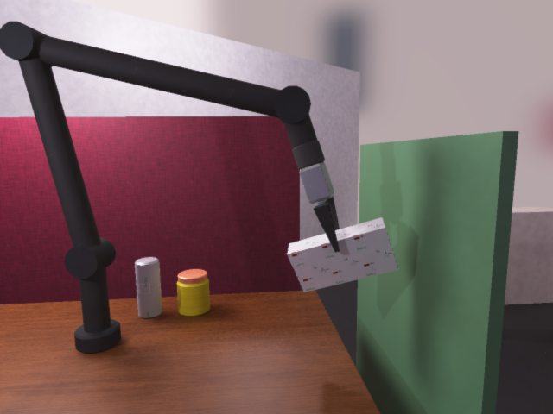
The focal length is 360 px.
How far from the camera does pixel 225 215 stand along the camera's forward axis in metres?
1.282

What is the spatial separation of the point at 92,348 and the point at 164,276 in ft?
2.056

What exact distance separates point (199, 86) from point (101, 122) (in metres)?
0.747

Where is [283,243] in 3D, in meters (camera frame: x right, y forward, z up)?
(0.027, 1.316, -0.136)

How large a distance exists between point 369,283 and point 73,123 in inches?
42.31

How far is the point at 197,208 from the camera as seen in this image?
1269mm

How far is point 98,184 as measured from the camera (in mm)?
1228

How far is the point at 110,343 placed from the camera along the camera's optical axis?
2.255 ft

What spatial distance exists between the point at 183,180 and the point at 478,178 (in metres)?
0.984

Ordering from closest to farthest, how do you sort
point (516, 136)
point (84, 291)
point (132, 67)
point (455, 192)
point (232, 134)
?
1. point (516, 136)
2. point (455, 192)
3. point (132, 67)
4. point (84, 291)
5. point (232, 134)

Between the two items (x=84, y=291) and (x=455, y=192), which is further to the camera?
(x=84, y=291)

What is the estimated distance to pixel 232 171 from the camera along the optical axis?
4.138 ft

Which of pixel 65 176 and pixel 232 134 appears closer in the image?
pixel 65 176

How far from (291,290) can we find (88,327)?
0.788 meters

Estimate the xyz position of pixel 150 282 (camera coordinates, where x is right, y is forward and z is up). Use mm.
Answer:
(-285, 804, -171)

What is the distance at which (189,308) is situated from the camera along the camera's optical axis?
815 mm

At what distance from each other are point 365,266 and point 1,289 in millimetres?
1295

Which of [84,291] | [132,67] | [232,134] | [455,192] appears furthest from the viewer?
[232,134]

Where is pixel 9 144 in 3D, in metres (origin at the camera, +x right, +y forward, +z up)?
(-0.890, 1.185, 0.209)

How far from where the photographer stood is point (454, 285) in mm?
531

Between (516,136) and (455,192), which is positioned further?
(455,192)

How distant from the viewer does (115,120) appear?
120.3 centimetres

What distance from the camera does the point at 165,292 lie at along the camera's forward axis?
130.3 centimetres
